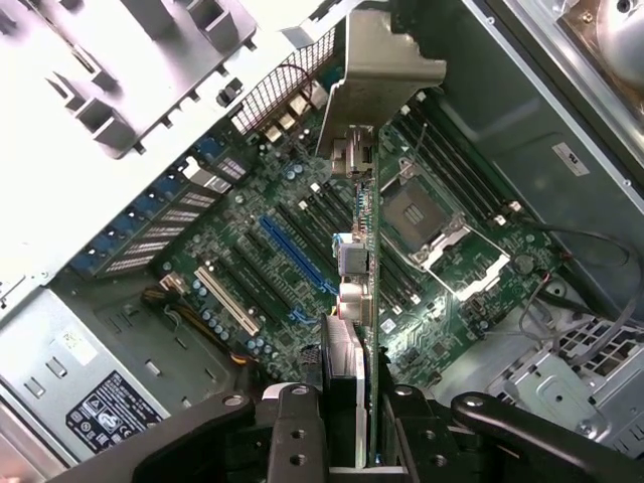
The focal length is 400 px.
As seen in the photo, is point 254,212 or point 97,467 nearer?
point 97,467

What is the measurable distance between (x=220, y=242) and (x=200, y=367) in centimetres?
12.4

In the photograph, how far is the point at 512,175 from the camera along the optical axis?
38.3cm

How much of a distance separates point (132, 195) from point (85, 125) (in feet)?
0.60

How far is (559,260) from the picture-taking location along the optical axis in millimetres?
407

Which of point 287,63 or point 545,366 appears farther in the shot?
point 545,366

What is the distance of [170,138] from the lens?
0.822 ft

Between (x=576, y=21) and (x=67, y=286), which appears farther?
(x=576, y=21)

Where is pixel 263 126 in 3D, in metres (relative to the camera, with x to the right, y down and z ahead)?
(-0.055, -0.114, 0.376)

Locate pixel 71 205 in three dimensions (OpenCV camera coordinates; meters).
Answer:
(-0.264, -0.043, 0.416)

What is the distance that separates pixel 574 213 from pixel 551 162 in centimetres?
5.8

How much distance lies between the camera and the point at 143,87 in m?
0.41

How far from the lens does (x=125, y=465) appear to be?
0.252 ft

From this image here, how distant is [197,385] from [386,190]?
25.0 cm

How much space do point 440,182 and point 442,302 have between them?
12.2 cm

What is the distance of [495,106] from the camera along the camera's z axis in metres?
0.32

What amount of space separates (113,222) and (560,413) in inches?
15.25

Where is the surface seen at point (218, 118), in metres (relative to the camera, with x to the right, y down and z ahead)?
(-0.065, -0.081, 0.250)

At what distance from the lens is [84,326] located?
10.20 inches

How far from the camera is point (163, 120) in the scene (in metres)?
0.41

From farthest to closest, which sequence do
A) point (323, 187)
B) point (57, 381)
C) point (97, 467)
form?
point (323, 187), point (57, 381), point (97, 467)

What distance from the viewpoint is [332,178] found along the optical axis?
0.40m

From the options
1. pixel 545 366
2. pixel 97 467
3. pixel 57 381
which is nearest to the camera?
pixel 97 467
